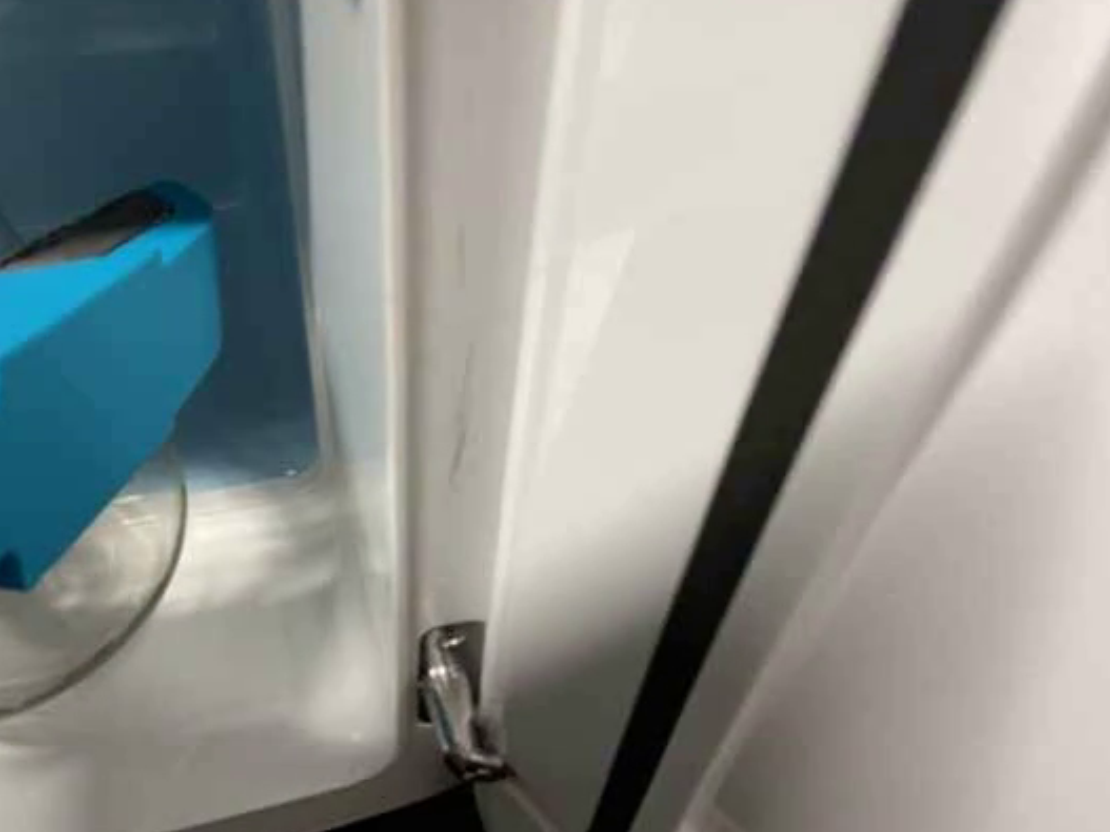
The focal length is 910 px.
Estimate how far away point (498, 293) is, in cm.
11.1
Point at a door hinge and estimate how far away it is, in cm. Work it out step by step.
Position in the image: (449, 649)
Opposite edges: (444, 627), (471, 781)
Size in the image = √((471 − 444)² + (781 − 627)²) = 156 px
Actual size ≈ 2.7 cm
Depth = focal length × actual size ÷ size in the image = 910 × 2.7 ÷ 156 = 15.8 cm
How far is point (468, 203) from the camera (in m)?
0.11
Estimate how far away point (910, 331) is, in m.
0.07
